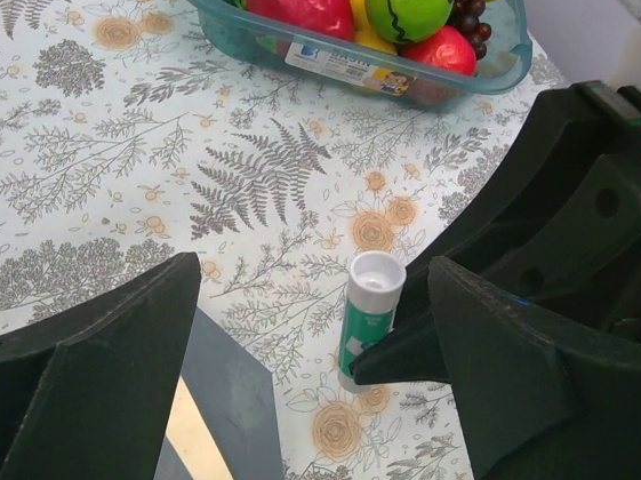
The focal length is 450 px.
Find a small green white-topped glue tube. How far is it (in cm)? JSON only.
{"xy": [377, 276], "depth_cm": 15.9}
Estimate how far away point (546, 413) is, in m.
0.07
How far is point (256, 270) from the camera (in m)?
0.38
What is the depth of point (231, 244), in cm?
38.4
